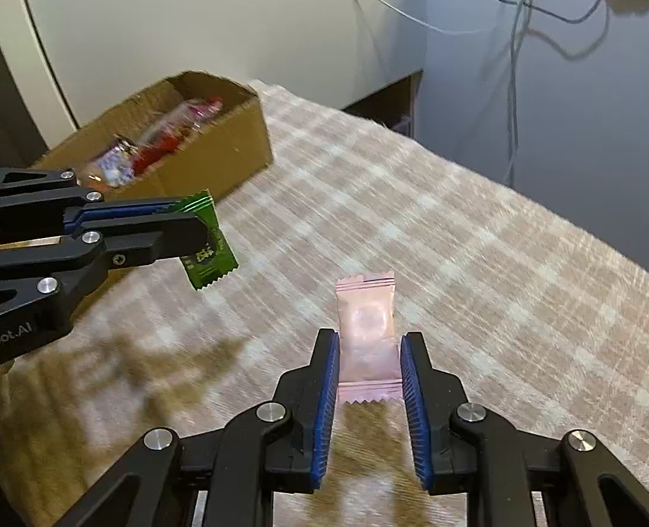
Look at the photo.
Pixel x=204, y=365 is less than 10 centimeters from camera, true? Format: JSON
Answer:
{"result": false}
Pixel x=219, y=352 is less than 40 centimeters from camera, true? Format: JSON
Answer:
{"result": true}
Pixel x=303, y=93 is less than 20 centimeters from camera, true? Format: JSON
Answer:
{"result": false}
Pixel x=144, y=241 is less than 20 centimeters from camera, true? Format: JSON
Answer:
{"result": true}
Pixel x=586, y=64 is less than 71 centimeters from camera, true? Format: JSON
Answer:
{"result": true}
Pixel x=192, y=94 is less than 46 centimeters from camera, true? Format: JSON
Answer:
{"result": true}
